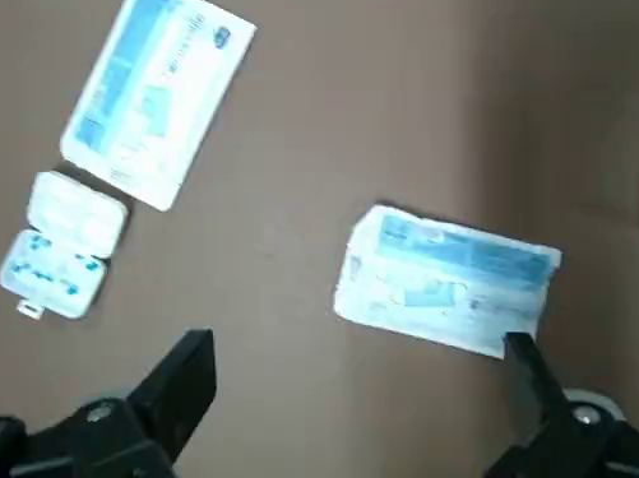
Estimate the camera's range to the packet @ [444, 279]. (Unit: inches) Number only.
22.8
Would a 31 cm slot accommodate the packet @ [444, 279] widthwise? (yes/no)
Yes
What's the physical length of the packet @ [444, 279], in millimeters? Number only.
243
